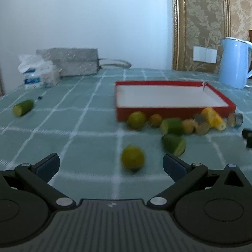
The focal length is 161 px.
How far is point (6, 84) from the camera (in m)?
1.052
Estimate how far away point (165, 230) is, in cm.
4.3
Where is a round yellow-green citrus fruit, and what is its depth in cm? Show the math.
Position in the image: (132, 157)
Opposite edges: (120, 156), (144, 161)
Size in the image = sqrt((144 - 120)^2 + (161 - 156)^2) = 25 px
True size ≈ 3.5 cm
Depth = focal length * true size / size in the image = 161 * 3.5 / 25 = 22.5 cm
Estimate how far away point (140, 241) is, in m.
0.039
